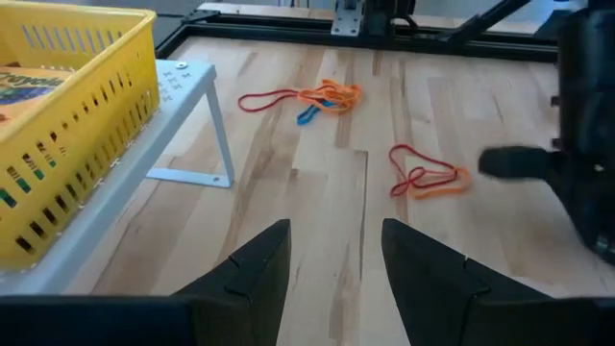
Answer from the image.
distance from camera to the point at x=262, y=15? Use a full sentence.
Looking through the camera, the point at x=262, y=15 is about 63.9cm away.
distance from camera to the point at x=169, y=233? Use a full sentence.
Looking through the camera, the point at x=169, y=233 is about 30.4cm away.
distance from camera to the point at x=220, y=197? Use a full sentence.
Looking through the camera, the point at x=220, y=197 is about 33.4cm away.
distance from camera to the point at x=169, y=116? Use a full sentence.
Looking through the camera, the point at x=169, y=116 is about 20.6cm away.
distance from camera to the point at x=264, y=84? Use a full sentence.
Looking through the camera, the point at x=264, y=84 is about 48.9cm away.
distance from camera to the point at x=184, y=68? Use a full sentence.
Looking through the camera, the point at x=184, y=68 is about 24.8cm away.
